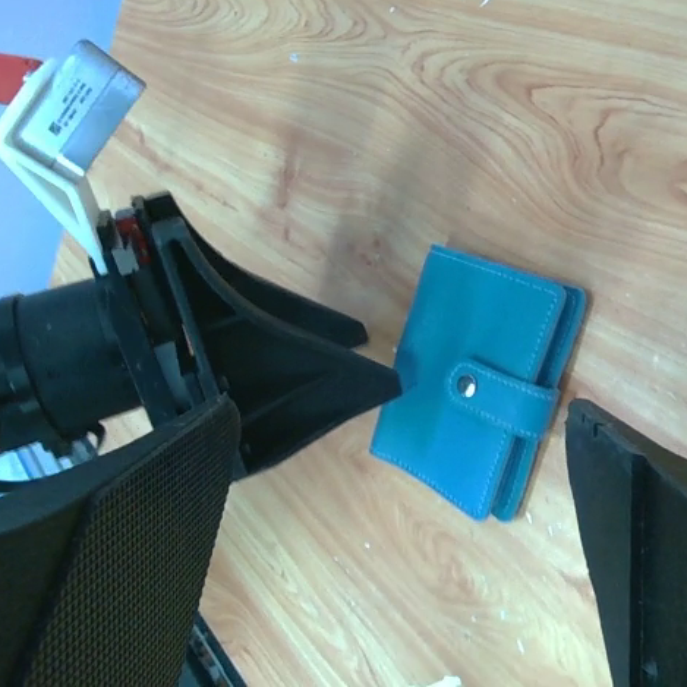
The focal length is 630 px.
What's the horizontal offset of the card holder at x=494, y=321 from the tool tip in this view? Use cm. Format: JSON Count right as positive.
=> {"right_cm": 3.4}
How far should I advance the hand so its fingertips are level with the card holder? Use cm. Format: JSON
=> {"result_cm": 9.3}
